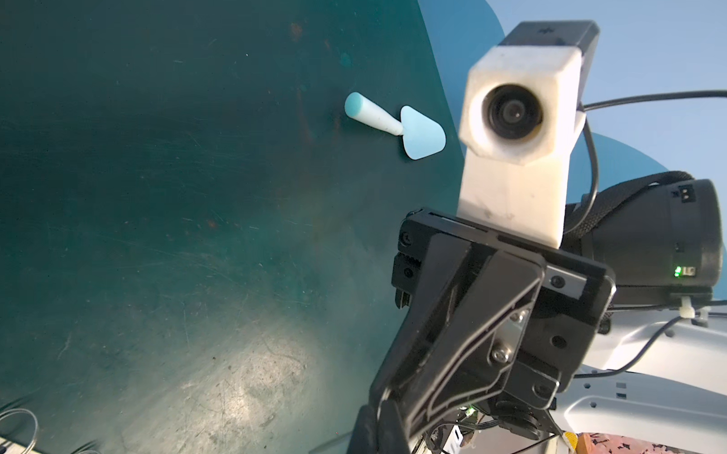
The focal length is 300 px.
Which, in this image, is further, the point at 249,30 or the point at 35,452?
the point at 249,30

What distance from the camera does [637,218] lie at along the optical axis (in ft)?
0.549

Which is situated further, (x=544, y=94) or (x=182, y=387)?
(x=182, y=387)

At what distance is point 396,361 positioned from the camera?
4.15 inches

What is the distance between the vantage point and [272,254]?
0.279m

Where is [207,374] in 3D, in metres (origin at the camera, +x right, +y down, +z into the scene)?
(-0.117, 0.104, 0.230)

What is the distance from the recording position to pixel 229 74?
0.904 feet

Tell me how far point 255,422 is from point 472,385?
0.207m

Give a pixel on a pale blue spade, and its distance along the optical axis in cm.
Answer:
(417, 132), 44.2 cm

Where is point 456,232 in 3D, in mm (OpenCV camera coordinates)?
(45, 3, 144)

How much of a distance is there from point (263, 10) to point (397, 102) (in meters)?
0.202

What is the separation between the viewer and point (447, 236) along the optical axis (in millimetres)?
143

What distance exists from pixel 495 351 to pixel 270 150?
25.1 cm

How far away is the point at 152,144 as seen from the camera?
0.748 feet

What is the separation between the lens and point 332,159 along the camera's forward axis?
1.128ft

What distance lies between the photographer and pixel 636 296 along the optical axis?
6.54 inches

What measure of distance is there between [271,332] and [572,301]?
0.753 ft
